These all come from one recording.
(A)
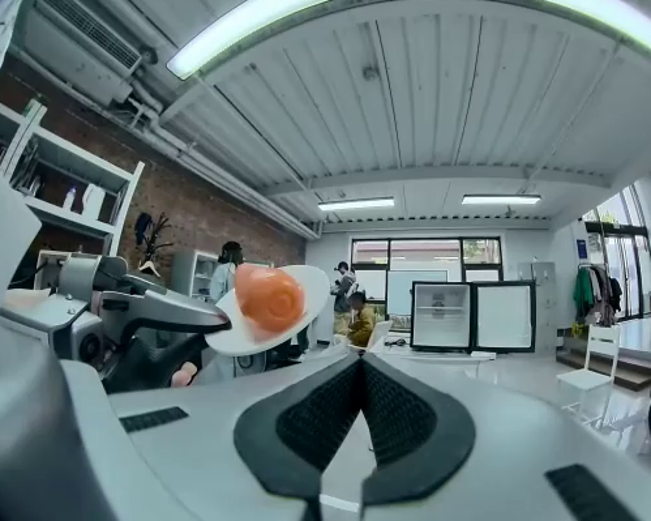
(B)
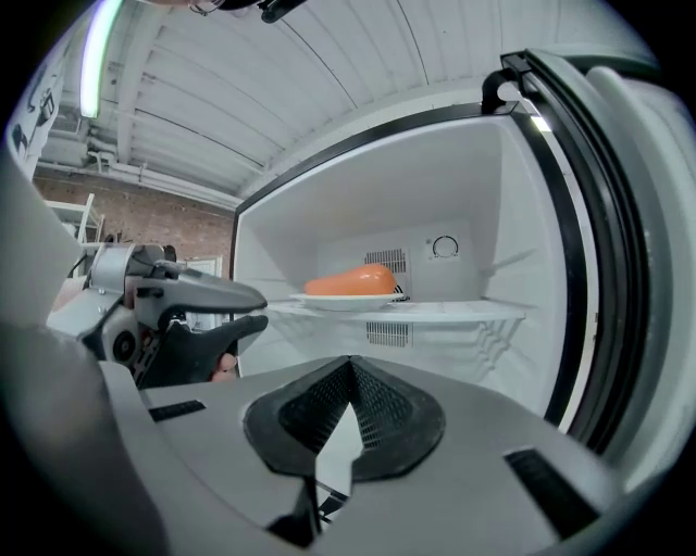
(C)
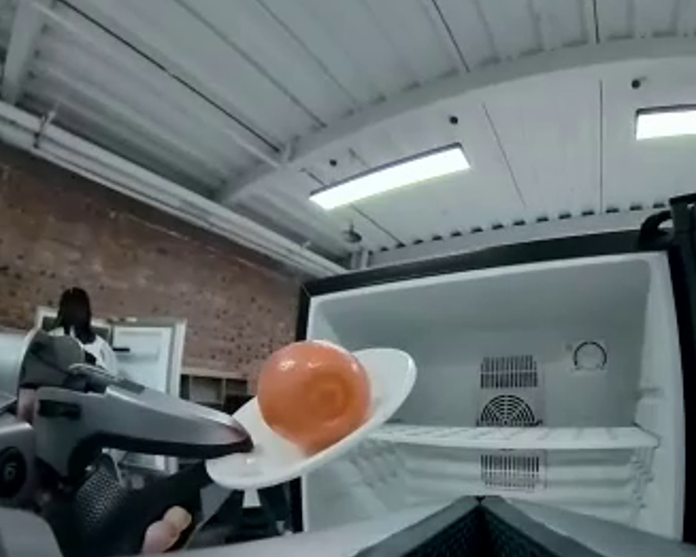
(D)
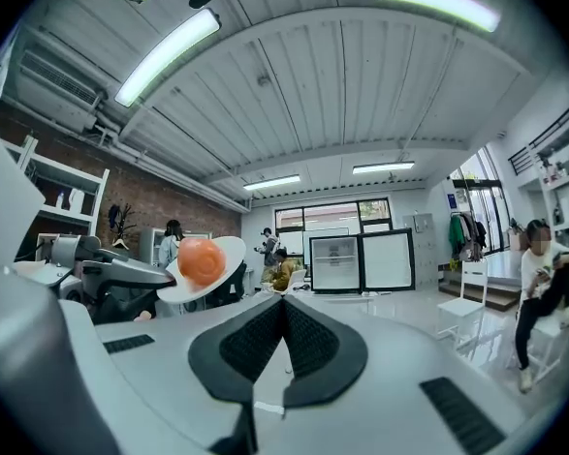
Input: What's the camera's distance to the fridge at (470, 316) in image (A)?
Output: The depth is 3.4 feet.
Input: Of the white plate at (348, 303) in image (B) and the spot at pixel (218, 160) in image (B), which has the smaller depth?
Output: Pretty sure it's the white plate at (348, 303) in image (B).
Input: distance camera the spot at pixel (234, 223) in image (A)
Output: I'd say 10.1 feet.
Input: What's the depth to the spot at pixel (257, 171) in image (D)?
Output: Somewhere near 8.9 feet.
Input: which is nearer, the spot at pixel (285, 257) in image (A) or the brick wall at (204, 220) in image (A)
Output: It looks like the brick wall at (204, 220) in image (A) is nearer.
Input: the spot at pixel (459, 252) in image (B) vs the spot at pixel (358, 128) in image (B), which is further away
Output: Farther: the spot at pixel (358, 128) in image (B)
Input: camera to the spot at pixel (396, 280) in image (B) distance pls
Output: It's 1.0 feet away.
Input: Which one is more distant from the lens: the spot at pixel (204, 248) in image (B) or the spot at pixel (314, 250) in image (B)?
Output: The spot at pixel (204, 248) in image (B) is the farther one.
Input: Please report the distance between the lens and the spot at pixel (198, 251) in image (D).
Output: Looks like 0.4 feet.
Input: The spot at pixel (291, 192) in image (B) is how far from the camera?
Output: About 0.6 feet.
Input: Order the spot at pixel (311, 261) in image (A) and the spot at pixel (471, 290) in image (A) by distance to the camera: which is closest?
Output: The spot at pixel (471, 290) in image (A) is nearer the lens.
